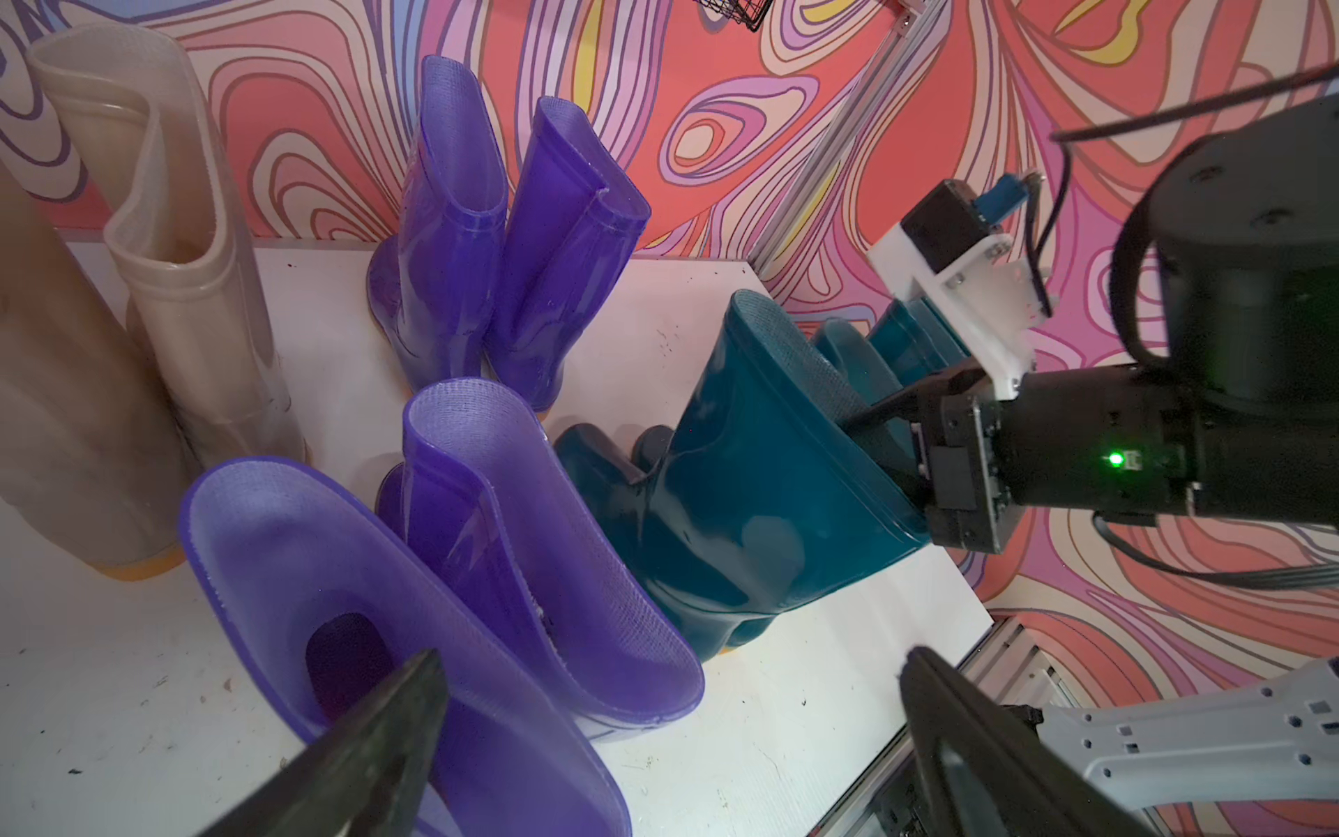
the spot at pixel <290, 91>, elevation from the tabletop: 13.8 cm
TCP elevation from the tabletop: 34.9 cm
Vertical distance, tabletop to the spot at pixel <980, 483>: 33.9 cm
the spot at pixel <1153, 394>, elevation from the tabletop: 39.9 cm
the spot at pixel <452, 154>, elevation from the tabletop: 26.9 cm
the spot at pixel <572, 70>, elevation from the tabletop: 21.8 cm
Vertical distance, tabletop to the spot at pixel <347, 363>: 0.0 cm
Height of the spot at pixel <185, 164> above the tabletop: 26.6 cm
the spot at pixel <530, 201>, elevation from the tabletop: 22.0 cm
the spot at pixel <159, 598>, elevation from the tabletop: 0.0 cm
